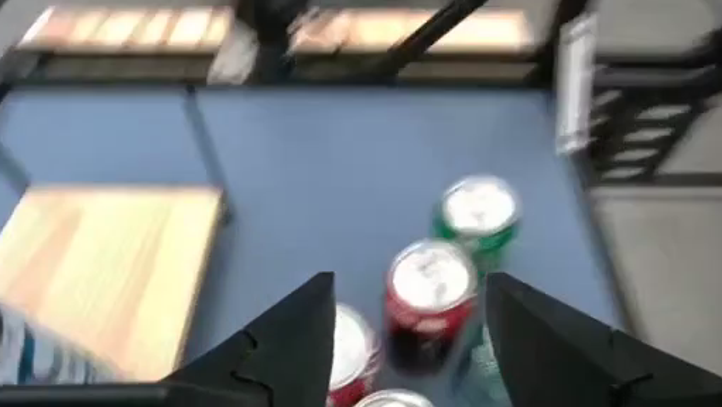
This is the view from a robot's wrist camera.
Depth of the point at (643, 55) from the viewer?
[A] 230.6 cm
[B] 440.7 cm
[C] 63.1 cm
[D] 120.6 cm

C

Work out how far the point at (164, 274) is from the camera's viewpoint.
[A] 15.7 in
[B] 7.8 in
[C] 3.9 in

A

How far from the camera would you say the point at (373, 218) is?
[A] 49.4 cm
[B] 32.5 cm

A

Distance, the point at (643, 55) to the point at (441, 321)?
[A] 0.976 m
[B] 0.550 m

B

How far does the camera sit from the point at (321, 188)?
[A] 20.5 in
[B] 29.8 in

A

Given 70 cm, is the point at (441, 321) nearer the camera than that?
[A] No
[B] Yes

B

